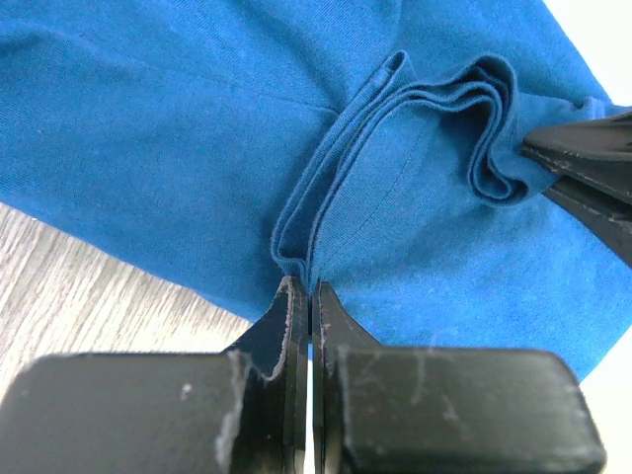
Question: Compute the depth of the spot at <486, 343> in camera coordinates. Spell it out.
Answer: seven inches

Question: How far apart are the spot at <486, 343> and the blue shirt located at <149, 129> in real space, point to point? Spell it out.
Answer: seven inches

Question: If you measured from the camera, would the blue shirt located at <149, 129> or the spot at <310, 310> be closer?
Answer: the spot at <310, 310>

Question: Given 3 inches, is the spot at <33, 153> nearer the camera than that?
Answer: no

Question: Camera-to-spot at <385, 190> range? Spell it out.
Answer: six inches

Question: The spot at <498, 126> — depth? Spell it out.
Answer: six inches

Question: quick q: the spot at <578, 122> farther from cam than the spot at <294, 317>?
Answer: yes

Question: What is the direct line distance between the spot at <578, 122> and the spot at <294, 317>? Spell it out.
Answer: five inches

